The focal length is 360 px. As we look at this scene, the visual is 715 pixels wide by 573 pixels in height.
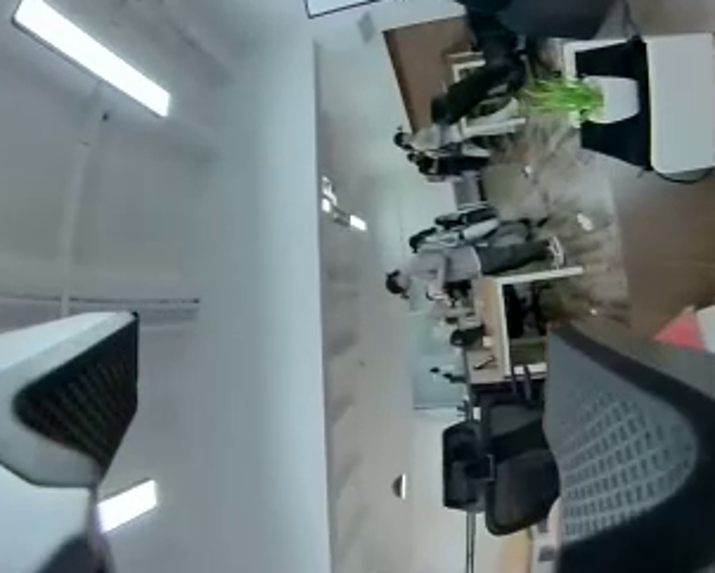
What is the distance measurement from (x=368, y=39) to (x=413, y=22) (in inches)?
20.18

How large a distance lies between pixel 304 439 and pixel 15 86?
3.299 m

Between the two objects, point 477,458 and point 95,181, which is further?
point 95,181

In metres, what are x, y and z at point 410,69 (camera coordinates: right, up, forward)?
(0.732, 2.696, 3.941)

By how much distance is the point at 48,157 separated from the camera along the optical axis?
1758 millimetres

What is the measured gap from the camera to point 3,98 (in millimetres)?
1355

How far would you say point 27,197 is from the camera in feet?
5.508

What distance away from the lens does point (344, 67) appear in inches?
148.27

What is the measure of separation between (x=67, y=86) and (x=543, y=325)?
4875 mm

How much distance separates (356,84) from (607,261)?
3655mm

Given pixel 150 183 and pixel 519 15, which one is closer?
pixel 519 15

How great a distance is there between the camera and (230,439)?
3.188 m

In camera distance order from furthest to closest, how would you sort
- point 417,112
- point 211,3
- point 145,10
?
point 417,112 → point 211,3 → point 145,10

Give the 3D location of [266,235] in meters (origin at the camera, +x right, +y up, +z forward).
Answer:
(-0.808, 0.426, 3.115)

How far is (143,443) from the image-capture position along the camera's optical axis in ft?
9.266

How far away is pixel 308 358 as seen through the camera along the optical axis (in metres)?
3.029

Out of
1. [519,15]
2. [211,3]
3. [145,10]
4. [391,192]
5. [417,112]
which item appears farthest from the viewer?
[391,192]

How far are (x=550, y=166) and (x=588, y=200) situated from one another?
2.586ft

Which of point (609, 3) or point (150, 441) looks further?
point (150, 441)

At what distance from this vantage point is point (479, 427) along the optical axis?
1.312 meters

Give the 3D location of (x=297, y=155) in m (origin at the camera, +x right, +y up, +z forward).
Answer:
(-0.549, 1.163, 3.040)

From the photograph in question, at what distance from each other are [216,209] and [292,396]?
5.951 feet

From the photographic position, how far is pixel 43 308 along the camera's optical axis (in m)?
1.922
